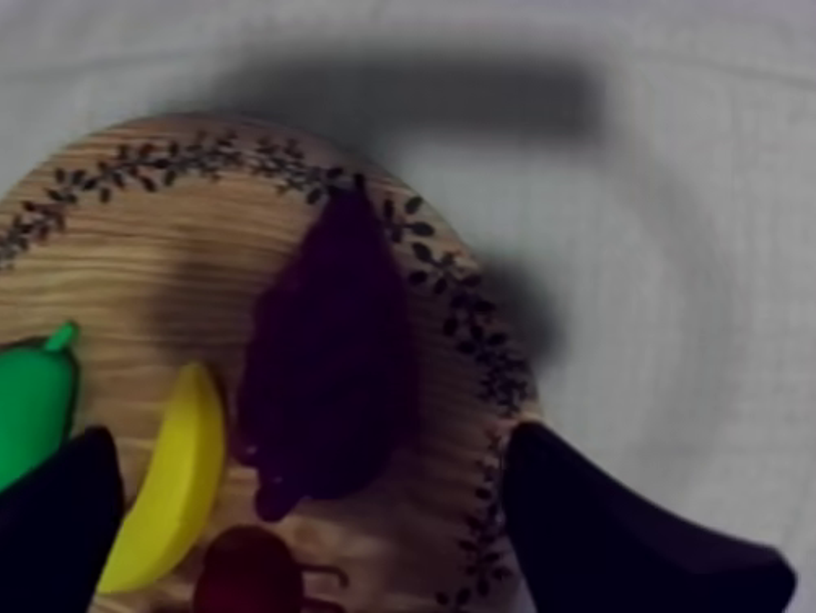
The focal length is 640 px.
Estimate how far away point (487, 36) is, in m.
0.24
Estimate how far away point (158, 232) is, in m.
0.26
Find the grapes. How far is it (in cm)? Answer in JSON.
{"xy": [326, 359], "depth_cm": 21.4}
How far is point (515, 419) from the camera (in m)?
0.24
